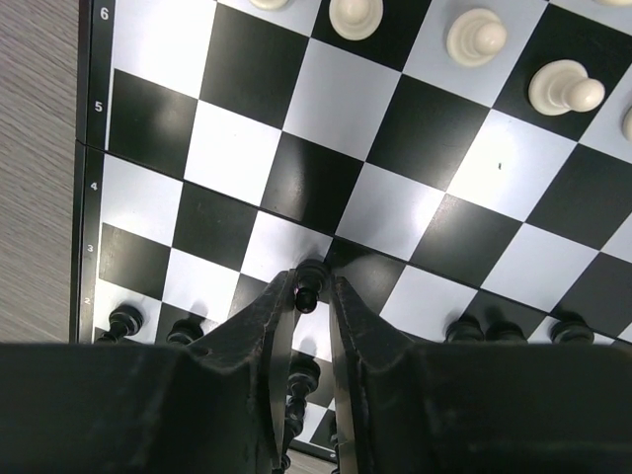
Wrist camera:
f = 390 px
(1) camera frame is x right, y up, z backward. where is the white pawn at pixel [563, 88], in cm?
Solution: (6.9, 4.2, -10.7)
